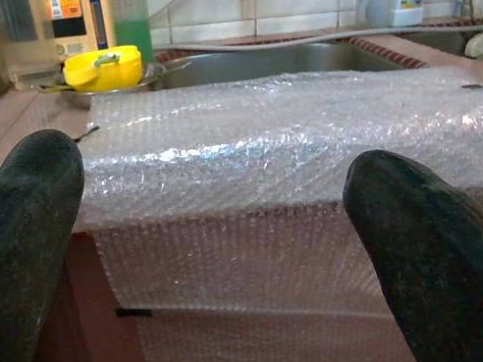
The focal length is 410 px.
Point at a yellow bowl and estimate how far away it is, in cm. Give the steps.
Position in the image: (111, 68)
Edge pixels: (65, 77), (141, 63)
Size in the image = sqrt((141 - 65)**2 + (77 - 63)**2) = 77 px
True size ~ 10.5 cm
Depth = focal length * true size / size in the image = 410 * 10.5 / 77 = 55.9 cm
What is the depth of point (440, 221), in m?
0.067
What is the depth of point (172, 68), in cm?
83.2
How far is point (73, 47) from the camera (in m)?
0.728
